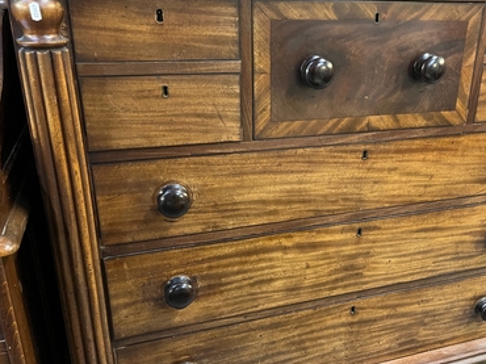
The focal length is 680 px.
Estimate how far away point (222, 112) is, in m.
1.339
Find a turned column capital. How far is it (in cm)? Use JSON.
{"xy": [37, 12], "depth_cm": 114.7}
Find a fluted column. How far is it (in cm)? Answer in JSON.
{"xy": [67, 189], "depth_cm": 124.8}
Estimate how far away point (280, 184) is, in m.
1.441
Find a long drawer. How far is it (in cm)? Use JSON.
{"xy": [309, 183], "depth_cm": 146.9}
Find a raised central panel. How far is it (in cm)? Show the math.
Position in the image: (361, 66)
Edge pixels: (256, 71), (474, 55)
Apparent size = sqrt((474 - 256)**2 + (71 - 55)**2) = 219 px
True size ~ 45.5 cm
Depth = focal length * true size / apparent size = 680 * 45.5 / 219 = 141.3 cm
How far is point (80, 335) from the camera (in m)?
1.358
